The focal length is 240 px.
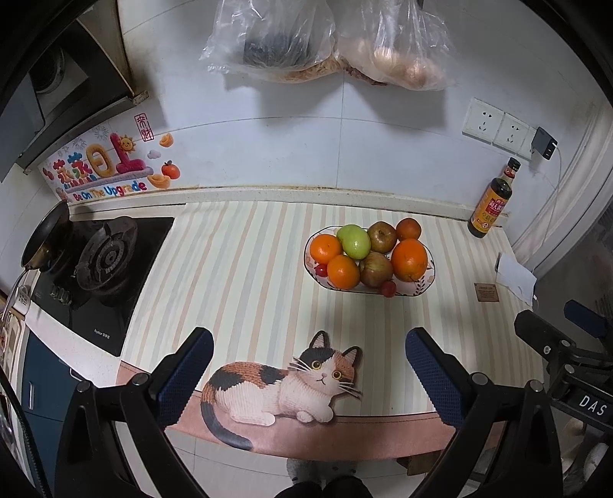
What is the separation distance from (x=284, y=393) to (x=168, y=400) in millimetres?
327

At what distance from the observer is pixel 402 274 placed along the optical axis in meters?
0.414

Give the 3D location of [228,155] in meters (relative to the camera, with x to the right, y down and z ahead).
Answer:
(-0.187, -0.245, 0.490)

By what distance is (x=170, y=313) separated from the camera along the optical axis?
421 millimetres

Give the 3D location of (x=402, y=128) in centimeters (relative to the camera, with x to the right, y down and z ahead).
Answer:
(19.0, -26.7, 39.4)

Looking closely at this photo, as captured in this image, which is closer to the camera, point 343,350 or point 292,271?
point 343,350

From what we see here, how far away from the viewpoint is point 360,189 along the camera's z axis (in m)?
0.548

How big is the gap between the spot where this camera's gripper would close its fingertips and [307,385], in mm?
279

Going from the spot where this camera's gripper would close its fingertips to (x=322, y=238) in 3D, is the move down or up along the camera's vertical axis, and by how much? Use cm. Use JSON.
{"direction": "up", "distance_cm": 7.6}

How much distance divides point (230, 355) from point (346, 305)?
9.16 inches

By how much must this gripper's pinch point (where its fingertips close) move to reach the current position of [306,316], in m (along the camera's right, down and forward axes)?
(-0.002, 0.068, 0.290)

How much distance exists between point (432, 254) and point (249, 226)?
43.7cm

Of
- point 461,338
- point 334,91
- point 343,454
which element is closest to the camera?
point 343,454

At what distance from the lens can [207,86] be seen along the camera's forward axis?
1.112 ft

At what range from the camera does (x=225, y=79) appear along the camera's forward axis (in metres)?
0.330

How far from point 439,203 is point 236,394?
627 mm

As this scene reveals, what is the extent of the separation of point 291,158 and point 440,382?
0.510m

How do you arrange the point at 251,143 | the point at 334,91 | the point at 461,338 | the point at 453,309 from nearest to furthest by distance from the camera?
the point at 334,91, the point at 461,338, the point at 453,309, the point at 251,143

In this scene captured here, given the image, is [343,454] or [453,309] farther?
[453,309]

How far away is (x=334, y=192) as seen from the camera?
0.552 m

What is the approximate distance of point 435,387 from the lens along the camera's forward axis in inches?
2.99

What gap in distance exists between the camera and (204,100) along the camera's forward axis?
1.195 feet

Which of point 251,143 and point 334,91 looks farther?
point 251,143

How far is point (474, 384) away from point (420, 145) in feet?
1.620

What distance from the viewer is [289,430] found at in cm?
30.6

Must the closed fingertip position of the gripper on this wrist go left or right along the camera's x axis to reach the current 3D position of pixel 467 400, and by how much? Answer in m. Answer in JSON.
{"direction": "right", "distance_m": 0.056}

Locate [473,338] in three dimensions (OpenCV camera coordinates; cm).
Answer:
(33.8, 16.0, 37.6)
